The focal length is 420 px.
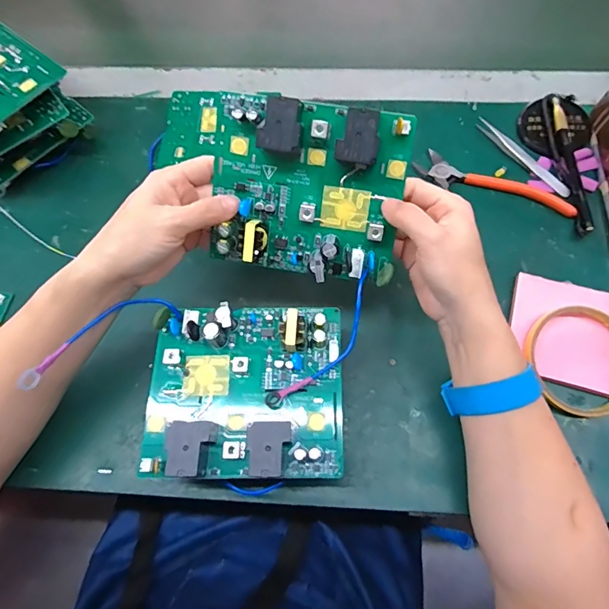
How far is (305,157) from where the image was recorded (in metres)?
0.278

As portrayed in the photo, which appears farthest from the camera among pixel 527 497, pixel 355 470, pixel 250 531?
pixel 250 531

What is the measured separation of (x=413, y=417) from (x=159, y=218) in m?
0.237

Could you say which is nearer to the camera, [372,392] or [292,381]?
[292,381]

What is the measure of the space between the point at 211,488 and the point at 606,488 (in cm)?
28.6

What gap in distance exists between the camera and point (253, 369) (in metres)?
0.299

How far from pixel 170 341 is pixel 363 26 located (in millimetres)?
451

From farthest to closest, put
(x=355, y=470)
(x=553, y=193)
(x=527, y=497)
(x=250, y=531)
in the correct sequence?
1. (x=250, y=531)
2. (x=553, y=193)
3. (x=355, y=470)
4. (x=527, y=497)

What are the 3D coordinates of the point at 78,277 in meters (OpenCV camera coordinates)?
(-0.139, -0.018, 0.266)

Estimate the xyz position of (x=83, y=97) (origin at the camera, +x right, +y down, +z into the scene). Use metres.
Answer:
(-0.245, -0.233, 0.470)

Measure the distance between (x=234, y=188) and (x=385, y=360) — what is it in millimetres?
181

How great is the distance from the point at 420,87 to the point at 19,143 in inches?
15.91

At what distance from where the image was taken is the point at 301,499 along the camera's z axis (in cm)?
31.6

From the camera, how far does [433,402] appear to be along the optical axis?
13.30 inches

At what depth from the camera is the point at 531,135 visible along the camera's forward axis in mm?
404

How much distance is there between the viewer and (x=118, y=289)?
0.285 meters

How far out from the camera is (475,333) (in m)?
0.259

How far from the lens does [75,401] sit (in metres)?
0.355

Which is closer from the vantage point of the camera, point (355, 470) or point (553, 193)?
point (355, 470)

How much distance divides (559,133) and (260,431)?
15.31 inches

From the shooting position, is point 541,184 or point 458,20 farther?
point 458,20

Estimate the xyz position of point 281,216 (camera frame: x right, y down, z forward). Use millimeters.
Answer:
(-16, -63, 294)

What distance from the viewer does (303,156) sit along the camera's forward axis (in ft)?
0.913
